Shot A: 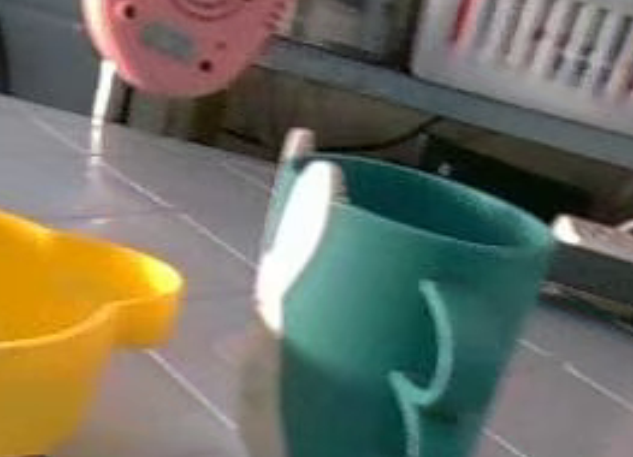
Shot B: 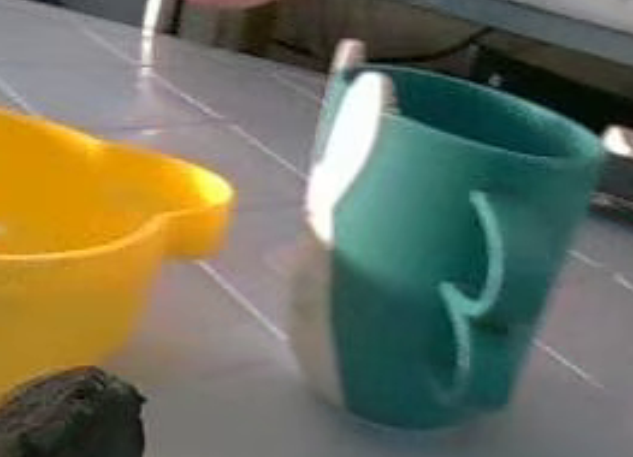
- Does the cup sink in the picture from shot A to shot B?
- no
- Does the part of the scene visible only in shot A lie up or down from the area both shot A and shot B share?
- up
